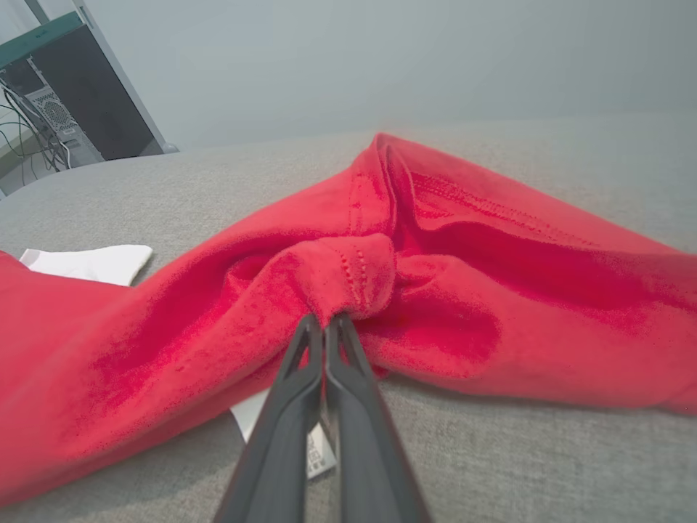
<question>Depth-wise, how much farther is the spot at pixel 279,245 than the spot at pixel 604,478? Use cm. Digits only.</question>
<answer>4.1</answer>
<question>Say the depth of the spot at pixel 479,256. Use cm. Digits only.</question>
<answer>13.9</answer>
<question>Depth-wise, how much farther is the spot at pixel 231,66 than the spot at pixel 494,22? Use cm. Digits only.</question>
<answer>13.4</answer>
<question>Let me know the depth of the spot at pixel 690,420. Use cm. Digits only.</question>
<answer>9.7</answer>
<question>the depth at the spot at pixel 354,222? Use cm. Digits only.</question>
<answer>13.5</answer>
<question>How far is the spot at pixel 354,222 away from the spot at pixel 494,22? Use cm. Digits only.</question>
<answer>46.5</answer>
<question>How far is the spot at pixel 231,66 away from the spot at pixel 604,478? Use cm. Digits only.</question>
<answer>68.5</answer>
